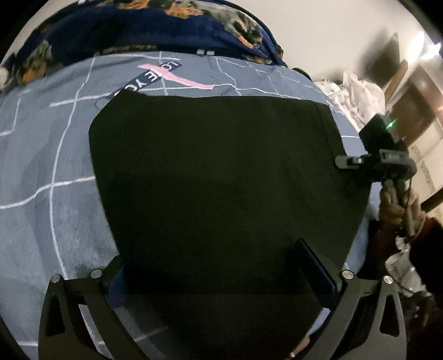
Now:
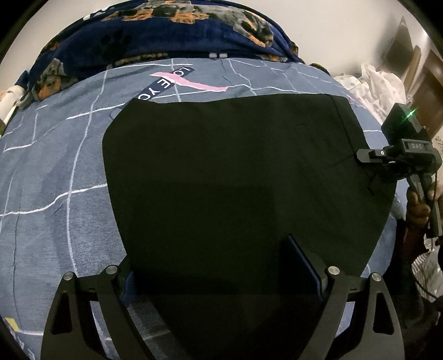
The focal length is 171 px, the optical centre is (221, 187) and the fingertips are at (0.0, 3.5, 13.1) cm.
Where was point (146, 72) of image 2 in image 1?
[133, 63]
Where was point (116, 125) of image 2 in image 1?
[104, 116]
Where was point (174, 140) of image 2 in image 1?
[164, 136]
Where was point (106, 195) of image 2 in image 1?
[91, 189]
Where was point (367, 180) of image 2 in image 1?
[344, 182]
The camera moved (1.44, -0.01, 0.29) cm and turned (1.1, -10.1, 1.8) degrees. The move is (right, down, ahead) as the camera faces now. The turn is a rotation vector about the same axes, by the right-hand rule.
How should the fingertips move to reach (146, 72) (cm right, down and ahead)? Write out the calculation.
Same point in image 1: (133, 63)
Lens distortion: too large to triangulate
Depth by eye ≈ 21.2 cm
Right of the camera ≈ -12.4 cm
Down from the camera ≈ -18.8 cm
Offset = (right, down, depth) − fingertips = (-12.4, -18.8, 21.2) − (0.0, 3.5, 13.1) = (-12.4, -22.3, 8.1) cm
Between the fingers? no
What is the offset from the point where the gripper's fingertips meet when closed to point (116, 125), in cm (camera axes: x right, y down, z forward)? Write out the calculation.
Same point in image 1: (104, 116)
Lens distortion: too large to triangulate
Depth by eye ≈ 12.8 cm
Right of the camera ≈ -9.7 cm
Down from the camera ≈ -5.7 cm
Offset = (right, down, depth) − fingertips = (-9.7, -5.7, 12.8) − (0.0, 3.5, 13.1) = (-9.7, -9.2, -0.3) cm
Between the fingers? no
